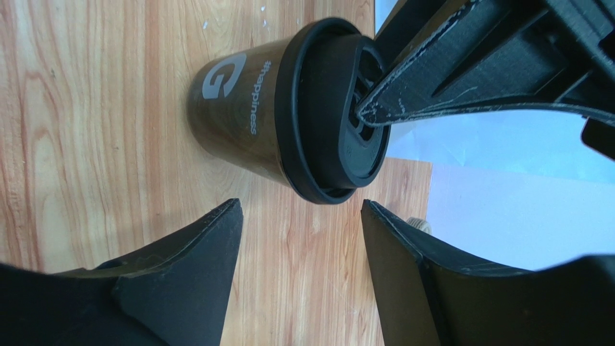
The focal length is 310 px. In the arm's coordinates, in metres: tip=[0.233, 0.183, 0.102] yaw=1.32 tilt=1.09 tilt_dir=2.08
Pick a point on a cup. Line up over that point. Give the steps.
Cup: at (238, 108)
Where the gripper would land: (191, 181)
Error right in the image ≈ -0.007 m (measured parallel to the ground, though from here the point appears right of the landing spot)
Error up in the image ≈ 0.047 m
Image right, in the arm's axes = (cos(yaw), sin(yaw)) = (cos(1.32), sin(1.32)) = (0.248, 0.969)
Image up, in the arm's axes = (-sin(yaw), cos(yaw)) = (-0.969, 0.248)
Move = error right * image right + error up * image up = -0.007 * (0.248, 0.969) + 0.047 * (-0.969, 0.248) = (-0.047, 0.005) m
New position = tip + move = (0.233, 0.183) + (-0.047, 0.005) = (0.186, 0.188) m
Distance to move = sqrt((-0.047)^2 + 0.005^2) = 0.047 m
Already lined up (within 0.02 m)? 0.047 >= 0.02, so no
